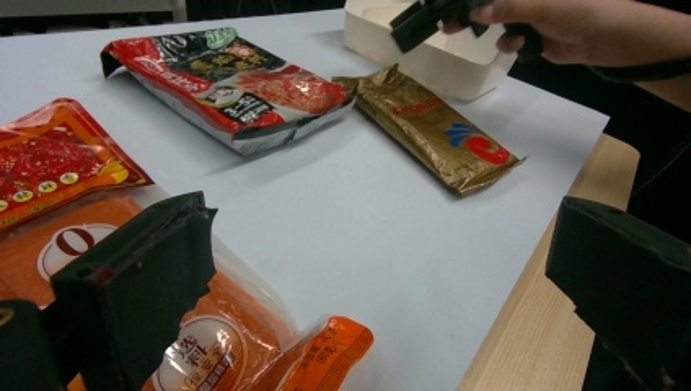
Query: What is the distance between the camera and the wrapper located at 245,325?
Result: The wrapper located at 245,325 sits 0.155 meters from the camera.
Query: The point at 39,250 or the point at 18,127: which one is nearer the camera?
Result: For the point at 39,250 versus the point at 18,127, closer to the camera is the point at 39,250.
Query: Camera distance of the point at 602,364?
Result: The estimated depth of the point at 602,364 from the camera is 0.216 meters.
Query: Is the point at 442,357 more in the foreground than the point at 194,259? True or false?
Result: false
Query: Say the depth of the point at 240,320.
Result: The camera's distance to the point at 240,320 comes out to 0.157 meters.
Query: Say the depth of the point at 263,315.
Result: The depth of the point at 263,315 is 0.171 meters.
